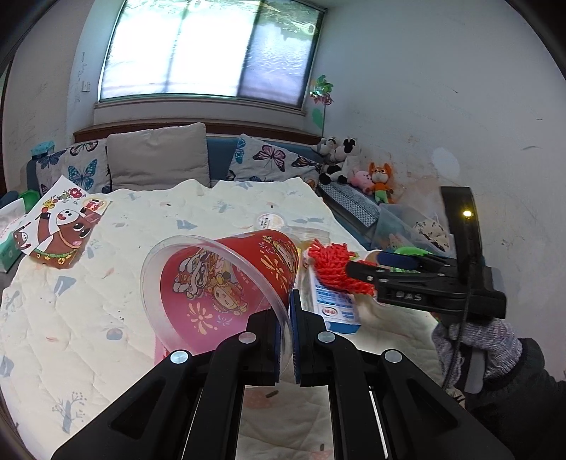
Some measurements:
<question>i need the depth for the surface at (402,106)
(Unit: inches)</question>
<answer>40.8</answer>
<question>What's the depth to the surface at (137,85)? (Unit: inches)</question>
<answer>48.1</answer>
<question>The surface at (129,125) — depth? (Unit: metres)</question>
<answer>1.103</answer>
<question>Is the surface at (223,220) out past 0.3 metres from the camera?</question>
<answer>yes</answer>
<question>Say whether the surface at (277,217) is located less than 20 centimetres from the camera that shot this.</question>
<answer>no</answer>
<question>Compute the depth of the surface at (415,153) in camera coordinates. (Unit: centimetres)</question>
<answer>103.9</answer>
